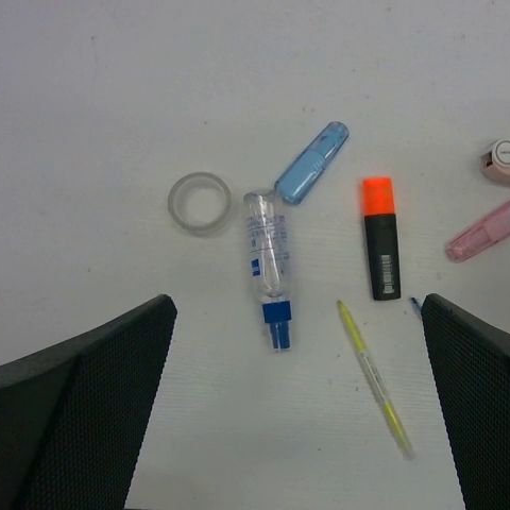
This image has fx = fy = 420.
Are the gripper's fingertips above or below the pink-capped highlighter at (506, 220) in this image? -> Below.
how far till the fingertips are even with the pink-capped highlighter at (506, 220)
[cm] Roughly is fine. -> 18 cm.
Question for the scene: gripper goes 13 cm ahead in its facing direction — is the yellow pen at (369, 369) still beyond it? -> Nope.
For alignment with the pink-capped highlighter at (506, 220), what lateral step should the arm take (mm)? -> 177 mm right.
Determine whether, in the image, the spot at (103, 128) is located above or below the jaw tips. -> Above.
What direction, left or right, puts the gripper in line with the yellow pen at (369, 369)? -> Right.
